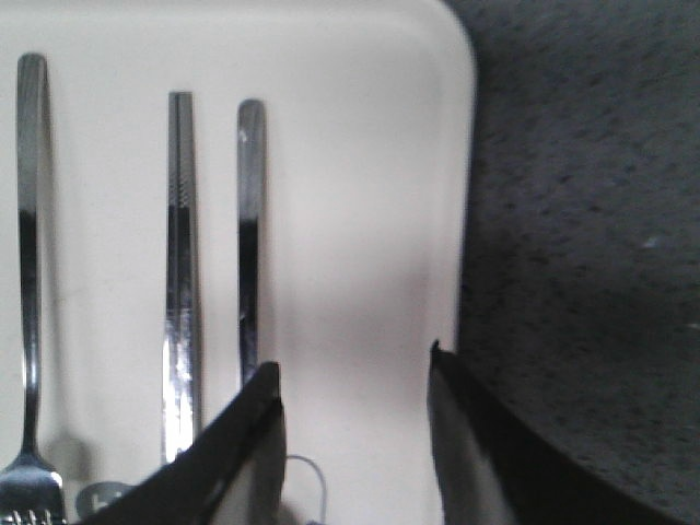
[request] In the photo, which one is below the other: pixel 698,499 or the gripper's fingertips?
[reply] pixel 698,499
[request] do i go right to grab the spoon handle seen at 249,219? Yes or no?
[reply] no
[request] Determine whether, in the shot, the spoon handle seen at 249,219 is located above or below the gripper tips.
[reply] above
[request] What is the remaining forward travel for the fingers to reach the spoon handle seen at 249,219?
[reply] roughly 8.1 cm
